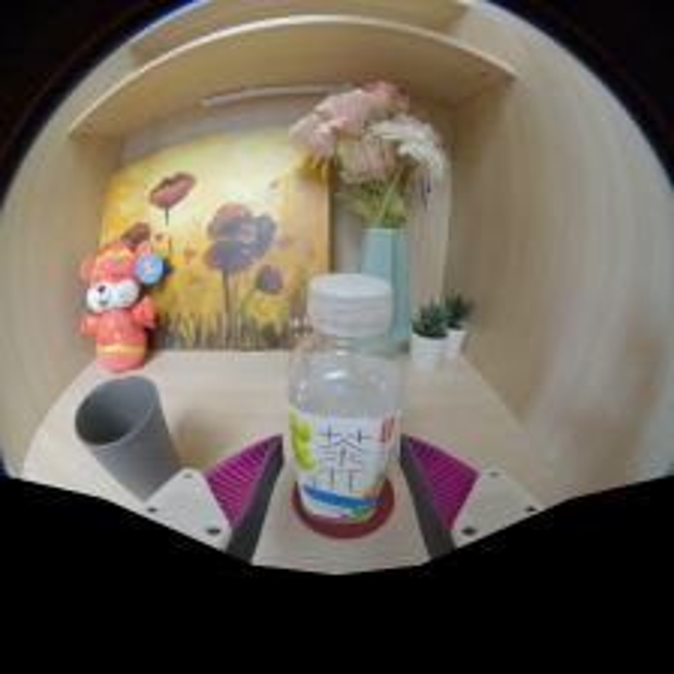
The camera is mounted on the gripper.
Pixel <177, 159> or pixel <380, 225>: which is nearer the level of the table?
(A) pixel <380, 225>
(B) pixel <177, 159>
A

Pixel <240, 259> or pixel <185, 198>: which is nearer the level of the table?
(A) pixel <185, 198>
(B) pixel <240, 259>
B

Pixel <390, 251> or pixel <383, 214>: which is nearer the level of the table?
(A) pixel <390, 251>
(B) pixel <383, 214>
A

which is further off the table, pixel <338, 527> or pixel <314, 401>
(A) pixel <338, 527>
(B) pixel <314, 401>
B

